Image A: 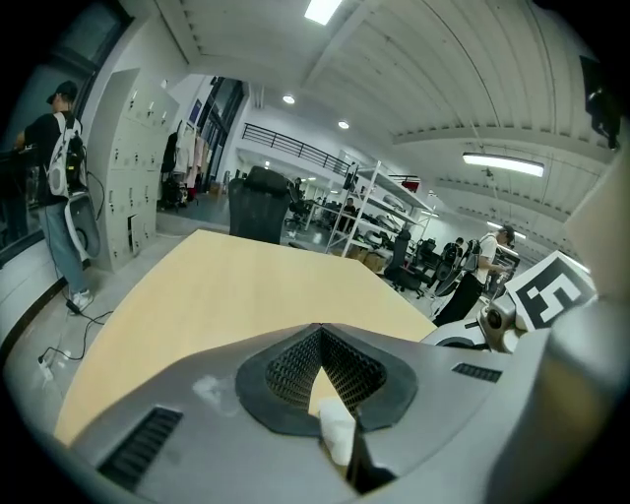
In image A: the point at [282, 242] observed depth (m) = 2.47
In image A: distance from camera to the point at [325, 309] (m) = 0.44
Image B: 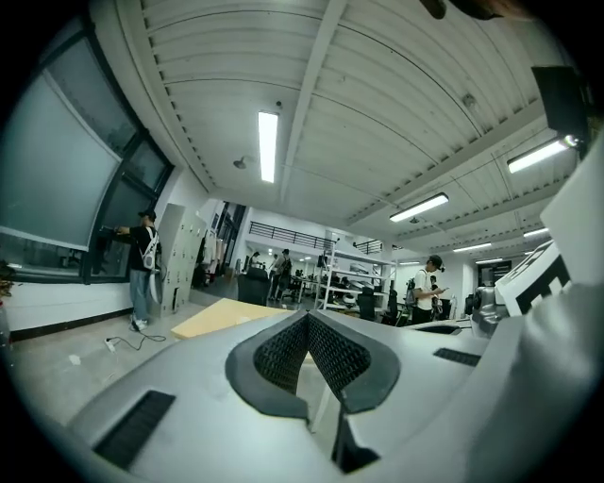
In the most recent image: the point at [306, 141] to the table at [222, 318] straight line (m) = 2.13
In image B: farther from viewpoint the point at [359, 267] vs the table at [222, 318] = point at [359, 267]
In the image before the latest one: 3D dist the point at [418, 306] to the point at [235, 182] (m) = 2.74
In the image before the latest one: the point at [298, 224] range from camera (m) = 3.99
